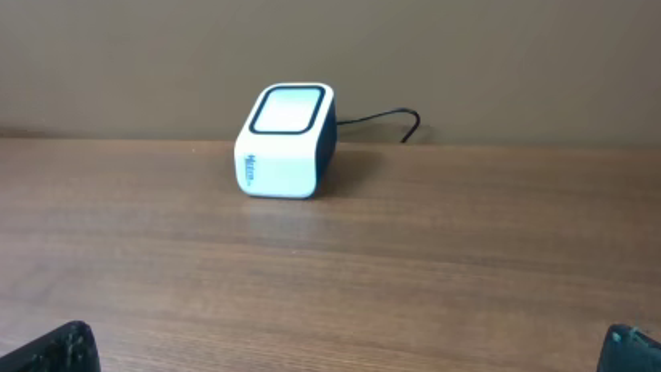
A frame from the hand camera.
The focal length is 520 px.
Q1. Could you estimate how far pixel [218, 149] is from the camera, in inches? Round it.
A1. 27 inches

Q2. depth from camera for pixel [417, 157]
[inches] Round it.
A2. 23 inches

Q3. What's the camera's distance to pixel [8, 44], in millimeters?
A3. 744 millimeters

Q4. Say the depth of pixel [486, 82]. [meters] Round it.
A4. 0.58 meters

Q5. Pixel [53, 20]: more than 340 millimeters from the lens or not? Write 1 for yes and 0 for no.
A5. 1

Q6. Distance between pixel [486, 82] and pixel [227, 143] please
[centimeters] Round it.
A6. 34 centimeters

